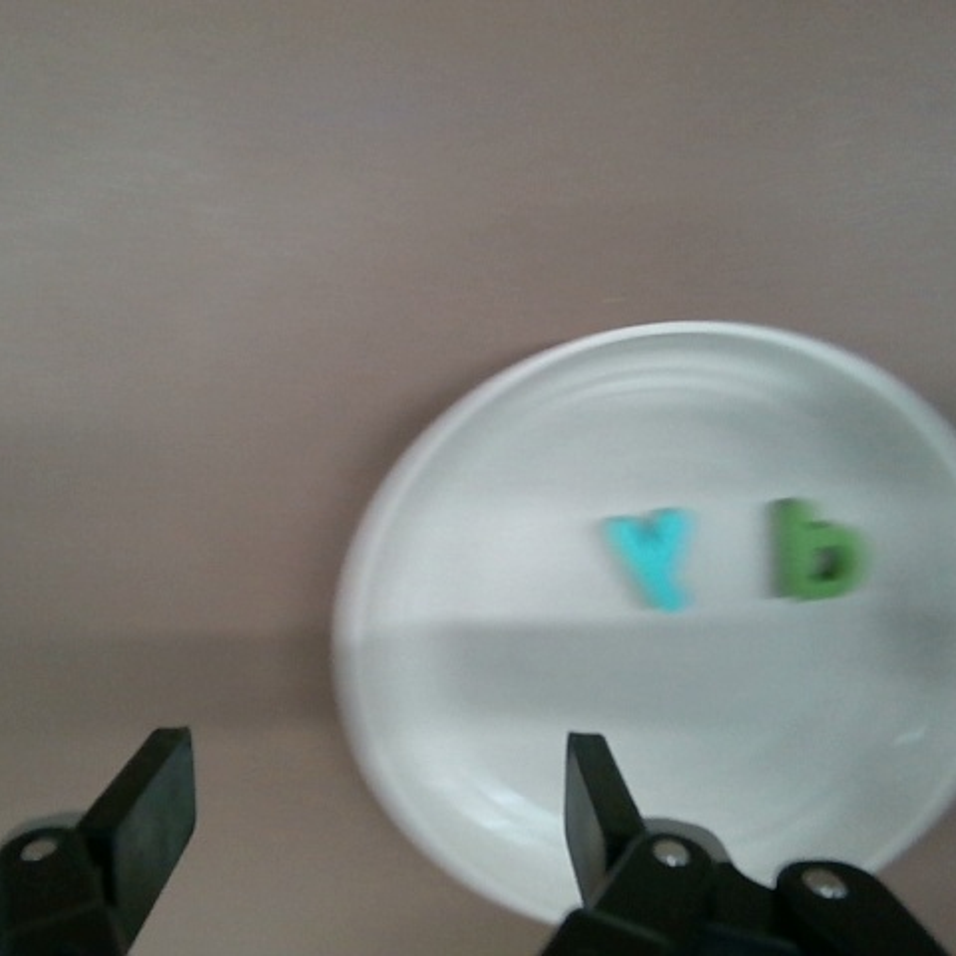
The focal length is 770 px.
- For a straight-on approach to the beige plate at (471,799), what lateral and vertical repositioning does the gripper need first?
- Relative to where the gripper currently aims, the beige plate at (471,799) lies 0.9 inches right and 2.3 inches down.
- how far ahead of the gripper tips is the beige plate at (471,799) along its axis
- The fingertips would draw even with the beige plate at (471,799) after a forward move of 3.5 inches.
